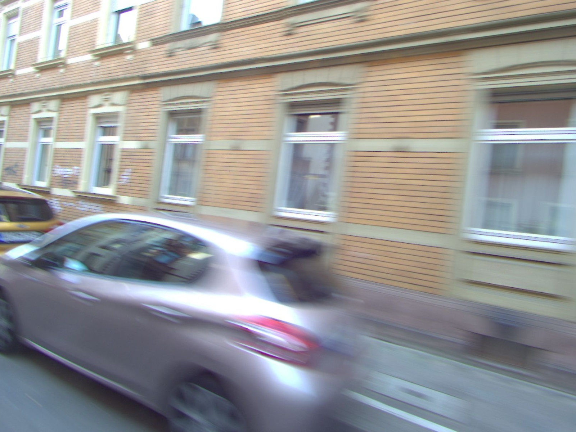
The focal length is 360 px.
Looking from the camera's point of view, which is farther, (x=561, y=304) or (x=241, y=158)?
(x=241, y=158)

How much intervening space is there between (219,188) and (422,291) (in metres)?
4.06

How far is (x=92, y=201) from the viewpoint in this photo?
895 cm

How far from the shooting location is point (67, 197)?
9517mm

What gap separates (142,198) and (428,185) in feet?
19.7

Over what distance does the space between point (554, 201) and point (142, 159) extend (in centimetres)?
769

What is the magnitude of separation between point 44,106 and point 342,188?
31.7ft

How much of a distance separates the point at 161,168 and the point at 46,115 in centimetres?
524

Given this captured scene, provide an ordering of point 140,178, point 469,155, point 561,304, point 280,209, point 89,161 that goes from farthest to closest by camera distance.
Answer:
1. point 89,161
2. point 140,178
3. point 280,209
4. point 469,155
5. point 561,304

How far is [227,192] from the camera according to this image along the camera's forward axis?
6.79 meters

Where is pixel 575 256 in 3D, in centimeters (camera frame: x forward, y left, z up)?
(421, -335, -46)

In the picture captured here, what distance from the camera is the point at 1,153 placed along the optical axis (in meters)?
11.6

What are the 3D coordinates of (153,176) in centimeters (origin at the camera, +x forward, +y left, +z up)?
(786, 300, 84)

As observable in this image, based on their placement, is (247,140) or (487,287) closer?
(487,287)

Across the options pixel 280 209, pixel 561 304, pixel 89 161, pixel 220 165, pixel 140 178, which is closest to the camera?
pixel 561 304

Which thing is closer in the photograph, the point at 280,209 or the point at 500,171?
the point at 500,171

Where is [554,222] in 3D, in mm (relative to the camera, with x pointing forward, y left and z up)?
(4760, -3515, -81)

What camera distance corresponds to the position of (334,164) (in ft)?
21.1

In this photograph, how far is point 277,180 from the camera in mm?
6375

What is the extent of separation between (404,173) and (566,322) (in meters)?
2.57

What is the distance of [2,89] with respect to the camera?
39.3ft

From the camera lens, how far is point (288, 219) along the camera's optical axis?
614 centimetres

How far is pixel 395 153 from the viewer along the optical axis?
5338 mm
